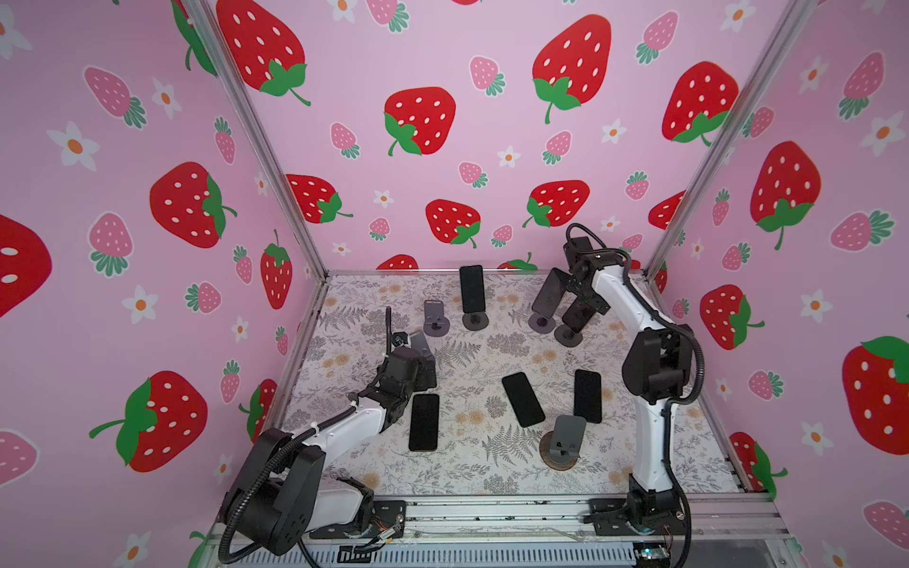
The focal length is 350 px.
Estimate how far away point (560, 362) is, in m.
1.006
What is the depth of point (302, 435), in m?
0.465
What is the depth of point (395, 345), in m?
0.787
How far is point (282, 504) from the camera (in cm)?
41.7
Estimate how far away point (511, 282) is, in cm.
121.3
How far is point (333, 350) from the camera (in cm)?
103.0
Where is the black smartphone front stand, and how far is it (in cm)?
(527, 410), 90.7 cm
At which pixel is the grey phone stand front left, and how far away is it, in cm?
(418, 342), 95.1 cm
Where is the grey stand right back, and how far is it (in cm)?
(538, 322), 110.0 cm
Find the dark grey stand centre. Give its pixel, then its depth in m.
(474, 321), 1.100 m
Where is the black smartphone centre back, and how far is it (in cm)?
(472, 280), 101.6 cm
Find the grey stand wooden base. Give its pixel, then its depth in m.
(560, 448), 0.794 m
